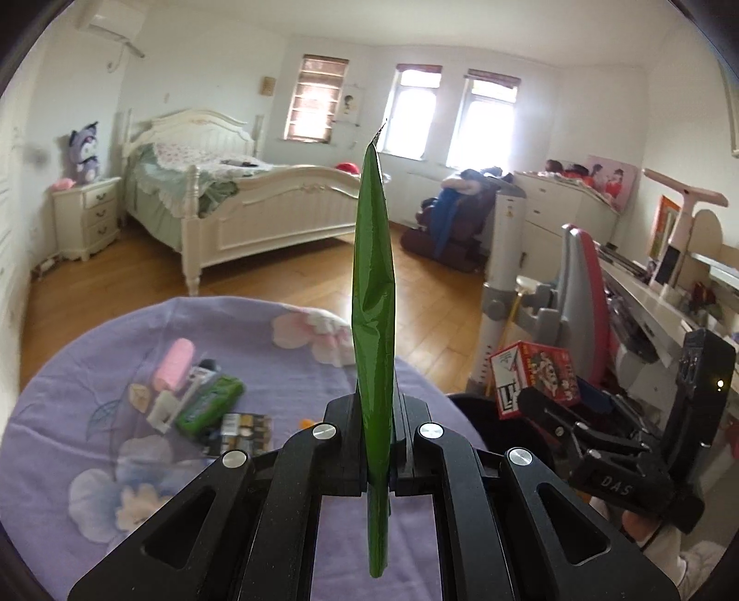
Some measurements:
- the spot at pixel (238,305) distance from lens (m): 0.38
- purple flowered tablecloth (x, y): (286,370)
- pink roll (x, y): (172,363)
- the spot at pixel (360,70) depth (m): 2.92
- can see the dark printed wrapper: yes
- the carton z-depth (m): 0.16
